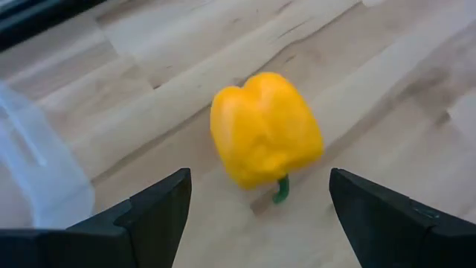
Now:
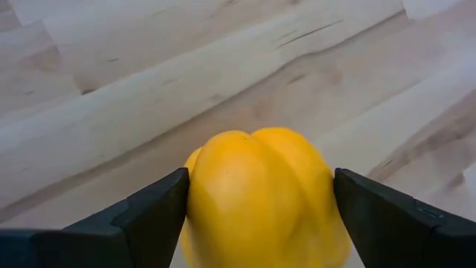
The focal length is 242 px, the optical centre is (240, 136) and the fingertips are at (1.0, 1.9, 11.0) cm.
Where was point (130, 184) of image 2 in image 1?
[187, 142]
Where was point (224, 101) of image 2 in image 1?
[241, 81]
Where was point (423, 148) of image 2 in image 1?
[404, 95]
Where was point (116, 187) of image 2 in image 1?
[179, 145]
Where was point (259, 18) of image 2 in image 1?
[255, 27]
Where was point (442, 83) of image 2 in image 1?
[405, 46]
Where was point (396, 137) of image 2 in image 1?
[378, 89]
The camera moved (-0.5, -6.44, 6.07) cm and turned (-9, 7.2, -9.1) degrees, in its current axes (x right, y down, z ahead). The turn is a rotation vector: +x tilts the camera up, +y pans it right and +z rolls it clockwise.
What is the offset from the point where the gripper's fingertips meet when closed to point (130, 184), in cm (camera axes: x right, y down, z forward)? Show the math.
In image 1: (187, 142)
Lens distortion: small
Without the rotation = (187, 142) rotated by (9, -7.2, 9.1) degrees = (156, 92)
Parallax in y = 92 - 184 = -92 px
Pixels from centre = 92 - 136 = -44 px
Depth = (focal length × move down - pixels from centre × move ahead) / parallax = (242 × (-6.44) - (-44) × 6.07) / (-92) = (-1558.48 - (-267.08)) / (-92) = -1291.4 / (-92) = 14.0 cm
Right of the camera = (x - centre x) × depth / focal length = (130 - 240) × 14.0 / 242 = -6.4 cm
Down from the camera = (y - centre y) × depth / focal length = (184 - 136) × 14.0 / 242 = 2.8 cm
Offset = (right, down, depth) - fingertips = (-6.4, 2.8, 14.0) - (1.0, 1.9, 11.0) = (-7.4, 0.9, 3.0) cm
Between the fingers? no
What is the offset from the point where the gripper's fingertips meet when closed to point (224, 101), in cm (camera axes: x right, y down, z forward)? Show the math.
In image 1: (241, 81)
Lens distortion: small
Without the rotation = (241, 81) rotated by (9, -7.2, 9.1) degrees = (222, 37)
Parallax in y = 37 - 101 = -64 px
Pixels from centre = 37 - 136 = -99 px
Depth = (focal length × move down - pixels from centre × move ahead) / parallax = (242 × (-6.44) - (-99) × 6.07) / (-64) = (-1558.48 - (-600.93)) / (-64) = -957.55 / (-64) = 15.0 cm
Right of the camera = (x - centre x) × depth / focal length = (224 - 240) × 15.0 / 242 = -1.0 cm
Down from the camera = (y - centre y) × depth / focal length = (101 - 136) × 15.0 / 242 = -2.2 cm
Offset = (right, down, depth) - fingertips = (-1.0, -2.2, 15.0) - (1.0, 1.9, 11.0) = (-2.0, -4.1, 4.0) cm
Between the fingers? no
